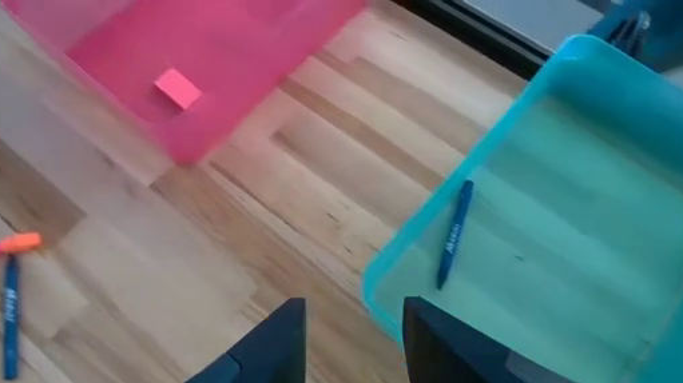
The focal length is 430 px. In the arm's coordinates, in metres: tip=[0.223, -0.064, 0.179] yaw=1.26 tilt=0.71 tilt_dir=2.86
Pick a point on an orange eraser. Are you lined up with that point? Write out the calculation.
Orange eraser: at (22, 242)
Going straight down, the gripper lands at: (345, 367)
Gap right in the picture ≈ -0.235 m
Gap up in the picture ≈ 0.087 m
Picture right, in the arm's axes = (cos(yaw), sin(yaw)) = (cos(1.26), sin(1.26)) = (0.306, 0.952)
Picture up, in the arm's axes = (-sin(yaw), cos(yaw)) = (-0.952, 0.306)
Move = gap right × picture right + gap up × picture up = -0.235 × (0.306, 0.952) + 0.087 × (-0.952, 0.306) = (-0.155, -0.197) m
Target = tip + move = (0.223, -0.064) + (-0.155, -0.197) = (0.068, -0.261) m
Length of the move = √((-0.155)² + (-0.197)²) = 0.251 m
Lined up (within 0.02 m)? 0.251 ≥ 0.02, so no
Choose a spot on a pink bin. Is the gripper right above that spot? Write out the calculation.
Pink bin: at (187, 59)
Going straight down, the gripper lands at: (345, 367)
Gap right in the picture ≈ -0.133 m
Gap up in the picture ≈ 0.260 m
Picture right, in the arm's axes = (cos(yaw), sin(yaw)) = (cos(1.26), sin(1.26)) = (0.306, 0.952)
Picture up, in the arm's axes = (-sin(yaw), cos(yaw)) = (-0.952, 0.306)
Move = gap right × picture right + gap up × picture up = -0.133 × (0.306, 0.952) + 0.260 × (-0.952, 0.306) = (-0.288, -0.047) m
Target = tip + move = (0.223, -0.064) + (-0.288, -0.047) = (-0.065, -0.111) m
Length of the move = √((-0.288)² + (-0.047)²) = 0.292 m
Lined up (within 0.02 m)? 0.292 ≥ 0.02, so no
